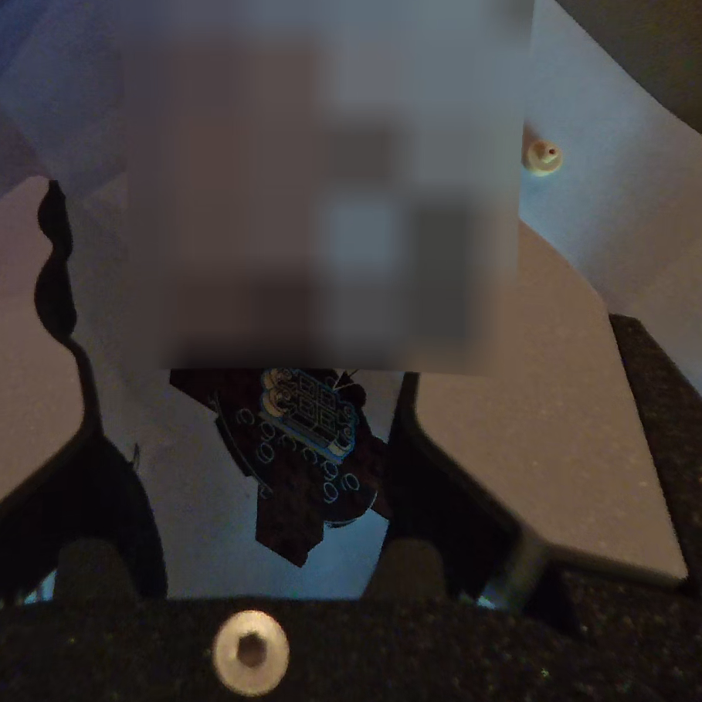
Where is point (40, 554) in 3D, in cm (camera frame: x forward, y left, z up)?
(7.0, 3.5, -2.2)

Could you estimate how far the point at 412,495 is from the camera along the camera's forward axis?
0.261 ft

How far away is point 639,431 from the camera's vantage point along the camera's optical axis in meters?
0.081

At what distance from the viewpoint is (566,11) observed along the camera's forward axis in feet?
0.501

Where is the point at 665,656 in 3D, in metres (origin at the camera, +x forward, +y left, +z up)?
(0.064, -0.026, -0.024)

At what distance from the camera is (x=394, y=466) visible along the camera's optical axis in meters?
0.083

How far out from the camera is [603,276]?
14.5 centimetres

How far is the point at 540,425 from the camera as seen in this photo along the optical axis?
0.262 ft

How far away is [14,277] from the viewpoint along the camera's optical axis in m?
0.087

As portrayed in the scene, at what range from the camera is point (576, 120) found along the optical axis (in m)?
0.150

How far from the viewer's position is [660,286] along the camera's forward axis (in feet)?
0.472
